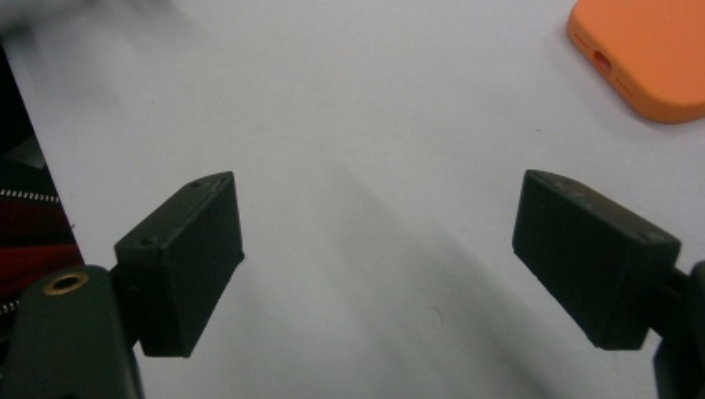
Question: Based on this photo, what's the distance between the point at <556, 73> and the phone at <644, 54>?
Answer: About 3.2 centimetres

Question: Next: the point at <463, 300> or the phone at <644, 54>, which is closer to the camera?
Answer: The point at <463, 300>

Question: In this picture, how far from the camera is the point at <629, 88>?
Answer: About 14.5 centimetres

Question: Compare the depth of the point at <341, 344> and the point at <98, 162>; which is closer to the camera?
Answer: The point at <341, 344>

